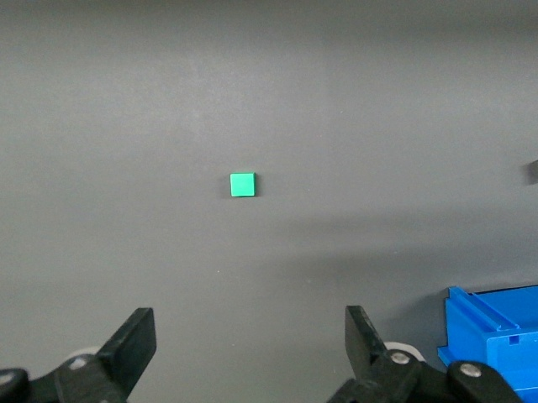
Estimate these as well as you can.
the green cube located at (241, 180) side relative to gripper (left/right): Left
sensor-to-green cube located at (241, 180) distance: 51.1 cm
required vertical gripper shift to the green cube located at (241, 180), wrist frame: Up: 6.9 cm
